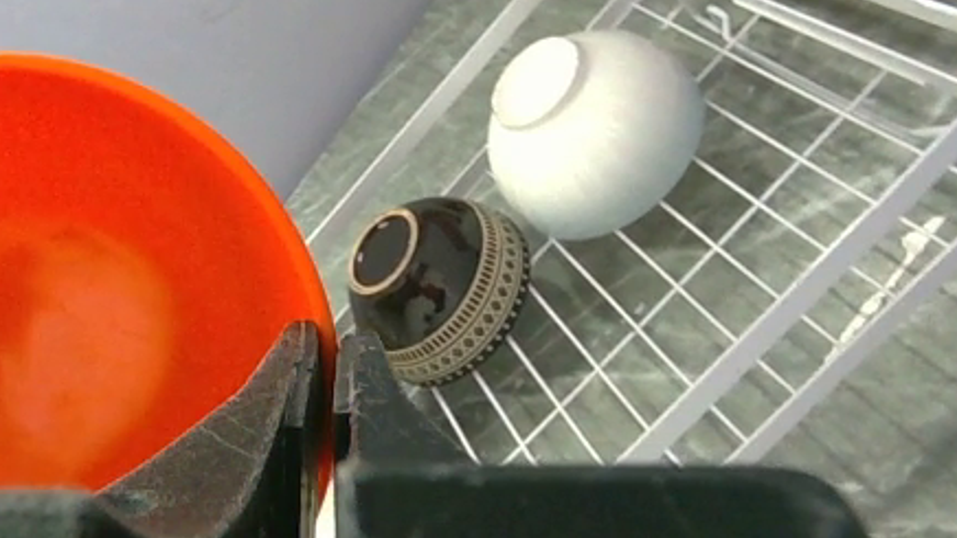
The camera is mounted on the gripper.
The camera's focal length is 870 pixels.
To grasp the cream-white bowl at <595, 110>, the gripper must open about 10.3 centimetres.
